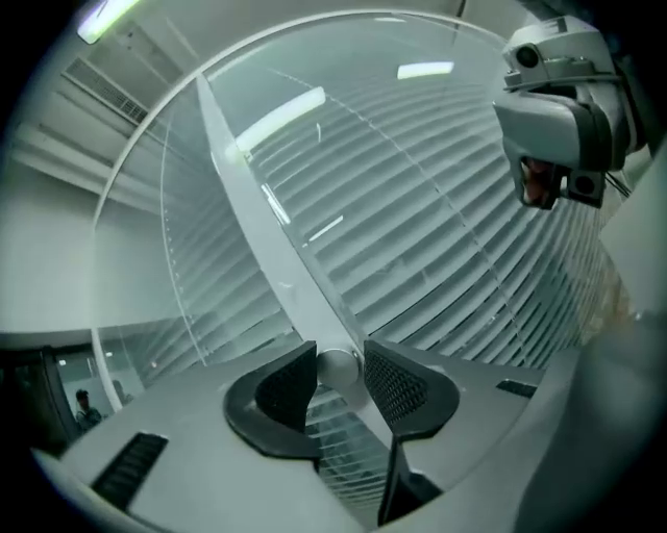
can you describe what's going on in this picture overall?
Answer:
it's a fisheye view of an indoor space with window blinds, ceiling lights and a big clear panel with a pale bar running across it. black textured jaws show at the bottom, and a grey and black mechanical device is at the upper right. a person is partly visible far off at the lower left.
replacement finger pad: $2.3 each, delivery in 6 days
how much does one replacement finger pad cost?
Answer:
one replacement finger pad costs $2.3.
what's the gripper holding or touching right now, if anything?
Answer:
a pale grey bar or its round end
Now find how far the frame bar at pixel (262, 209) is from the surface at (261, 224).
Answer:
15 millimetres
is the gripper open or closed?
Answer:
it's partly open, with a gap between the two jaws.
